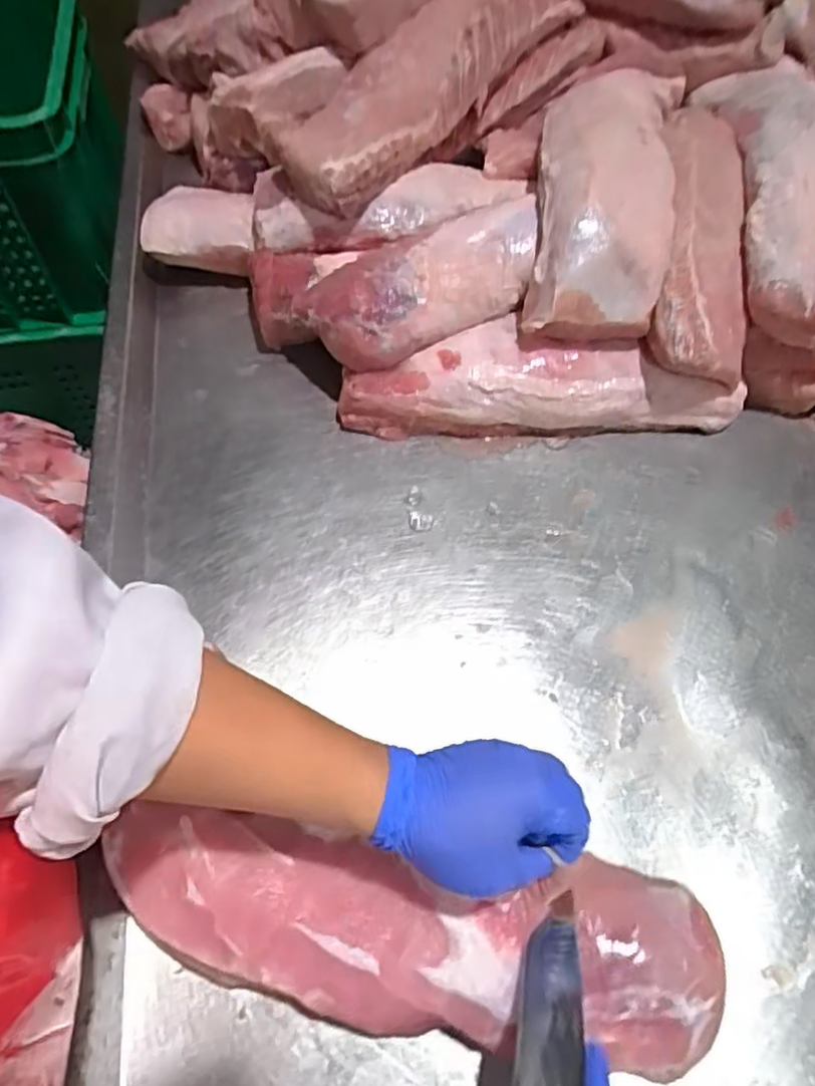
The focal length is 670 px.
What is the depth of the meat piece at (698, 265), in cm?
70.4
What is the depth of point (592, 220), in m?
0.657
